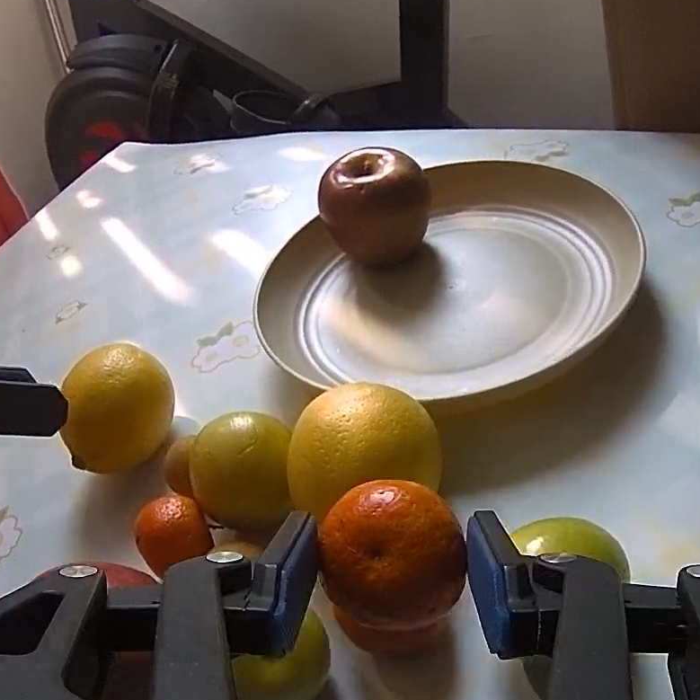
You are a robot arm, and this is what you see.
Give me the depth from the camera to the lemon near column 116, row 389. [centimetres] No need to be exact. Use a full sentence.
The camera sees the lemon near column 116, row 389 at a depth of 29 cm.
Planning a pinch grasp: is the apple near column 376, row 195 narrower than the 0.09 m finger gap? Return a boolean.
true
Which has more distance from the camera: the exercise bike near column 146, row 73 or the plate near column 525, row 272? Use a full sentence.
In this photo, of the plate near column 525, row 272 and the exercise bike near column 146, row 73, the more distant one is the exercise bike.
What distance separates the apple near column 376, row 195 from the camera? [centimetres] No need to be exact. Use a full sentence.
The camera is separated from the apple near column 376, row 195 by 34 cm.
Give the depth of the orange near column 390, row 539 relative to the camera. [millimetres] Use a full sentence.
From where the picture was taken, the orange near column 390, row 539 is about 131 mm away.
